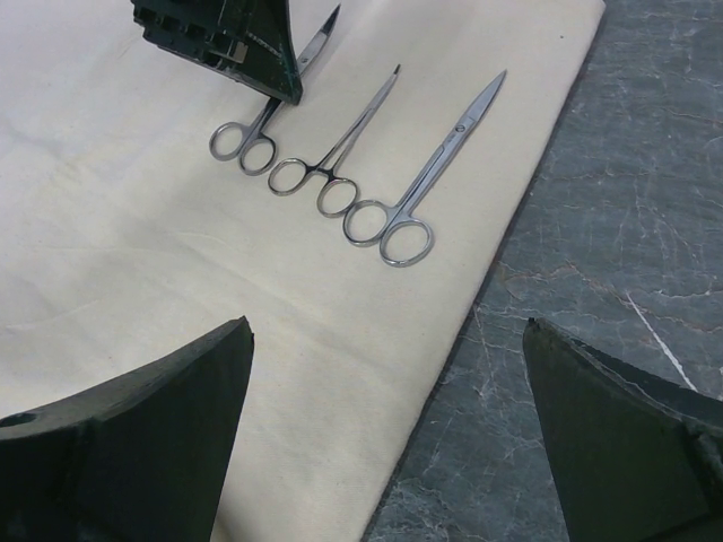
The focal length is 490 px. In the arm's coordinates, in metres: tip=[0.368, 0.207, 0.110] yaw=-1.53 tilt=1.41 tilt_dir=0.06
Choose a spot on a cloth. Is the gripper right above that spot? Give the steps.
Cloth: pixel (106, 242)
Spot straight below the gripper: (412, 406)
Error right in the image ≈ -0.188 m
Error up in the image ≈ 0.106 m
Image right, in the arm's axes = (cos(yaw), sin(yaw)) = (cos(-1.53), sin(-1.53)) = (0.041, -0.999)
Image up, in the arm's axes = (-sin(yaw), cos(yaw)) = (0.999, 0.041)
Move = error right × image right + error up × image up = -0.188 × (0.041, -0.999) + 0.106 × (0.999, 0.041) = (0.098, 0.192) m
Target = tip + move = (0.368, 0.207) + (0.098, 0.192) = (0.466, 0.399) m
Distance to move = √(0.098² + 0.192²) = 0.216 m
Lined up (within 0.02 m)? 0.216 ≥ 0.02, so no
